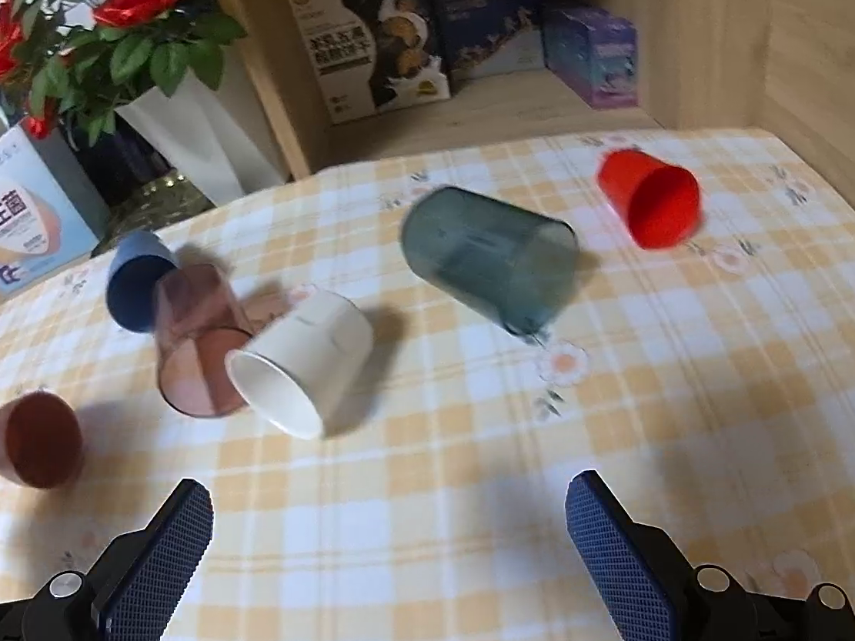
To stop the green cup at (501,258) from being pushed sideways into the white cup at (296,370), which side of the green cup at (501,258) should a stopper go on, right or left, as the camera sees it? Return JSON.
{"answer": "left"}
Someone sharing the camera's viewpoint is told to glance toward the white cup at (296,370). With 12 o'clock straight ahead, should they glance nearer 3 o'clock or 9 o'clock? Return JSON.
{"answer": "9 o'clock"}
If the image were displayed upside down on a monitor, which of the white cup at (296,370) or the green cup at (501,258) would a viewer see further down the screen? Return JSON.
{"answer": "the green cup"}
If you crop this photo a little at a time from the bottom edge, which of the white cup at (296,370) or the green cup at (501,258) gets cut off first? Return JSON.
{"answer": "the white cup"}
